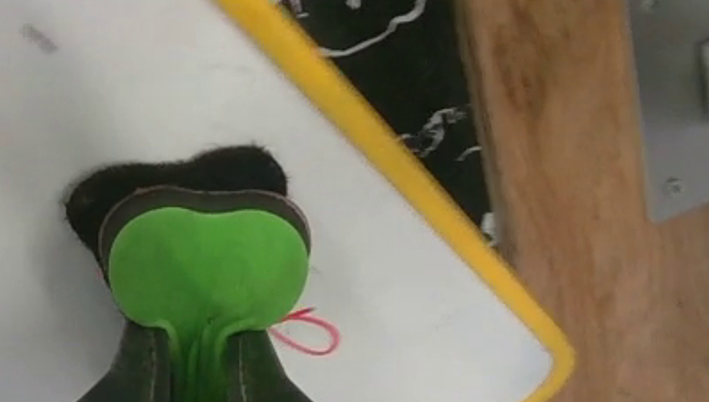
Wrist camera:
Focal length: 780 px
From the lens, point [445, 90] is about 12.1 in away.
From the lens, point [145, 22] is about 4.2 in away.
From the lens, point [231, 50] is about 4.5 in away.
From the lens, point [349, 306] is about 6.5 in away.
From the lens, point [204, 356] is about 4.8 in away.
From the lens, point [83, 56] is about 4.2 in away.
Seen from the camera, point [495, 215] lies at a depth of 12.9 in.
